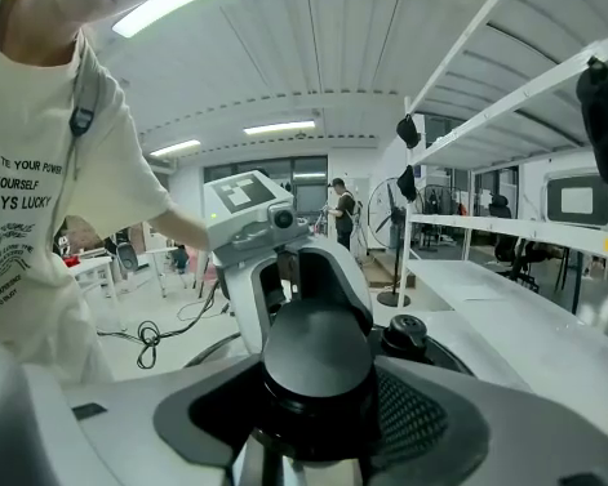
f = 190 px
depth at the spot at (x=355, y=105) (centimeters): 272.5
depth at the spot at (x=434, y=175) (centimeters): 425.4
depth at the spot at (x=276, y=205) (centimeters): 19.3
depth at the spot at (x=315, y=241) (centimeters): 19.5
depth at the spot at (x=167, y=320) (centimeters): 194.8
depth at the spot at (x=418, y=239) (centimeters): 419.8
